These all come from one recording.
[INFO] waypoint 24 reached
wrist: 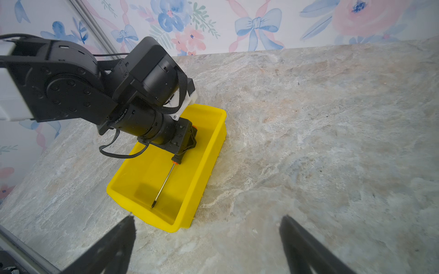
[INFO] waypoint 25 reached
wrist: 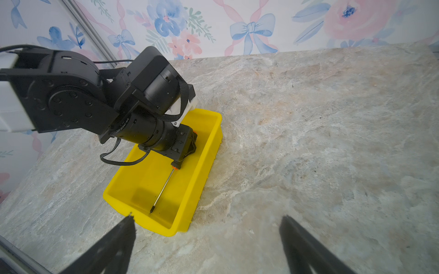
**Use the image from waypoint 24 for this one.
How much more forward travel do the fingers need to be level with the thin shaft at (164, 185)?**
21.2 centimetres

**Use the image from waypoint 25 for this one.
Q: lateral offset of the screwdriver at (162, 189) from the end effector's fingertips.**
10.4 centimetres to the left

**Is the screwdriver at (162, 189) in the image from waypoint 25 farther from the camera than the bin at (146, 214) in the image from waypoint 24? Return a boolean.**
true

